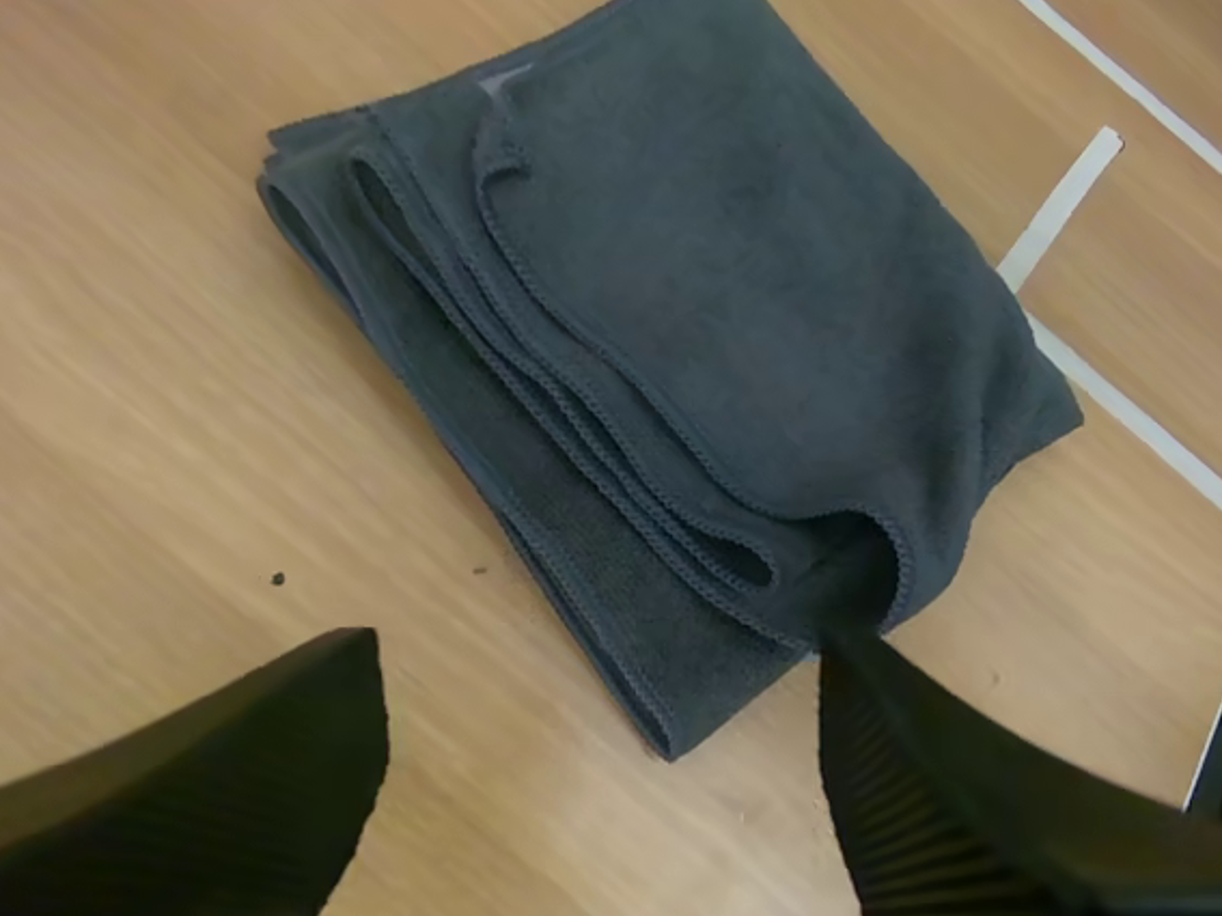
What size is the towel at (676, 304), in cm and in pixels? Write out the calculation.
Physical span ≈ 20.4 cm
Endpoints: (498, 57), (902, 619)
Apparent span = √((902 − 498)² + (619 − 57)²) = 692 px
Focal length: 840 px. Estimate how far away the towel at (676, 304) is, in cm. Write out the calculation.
Distance from the camera = focal length × physical span ÷ apparent span = 840 × 20.4 ÷ 692 = 24.8 cm
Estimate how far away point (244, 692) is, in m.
0.090
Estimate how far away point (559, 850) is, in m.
0.200
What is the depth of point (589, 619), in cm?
20.9
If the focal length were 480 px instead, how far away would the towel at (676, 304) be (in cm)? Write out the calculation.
Distance from the camera = focal length × physical span ÷ apparent span = 480 × 20.4 ÷ 692 = 14.2 cm
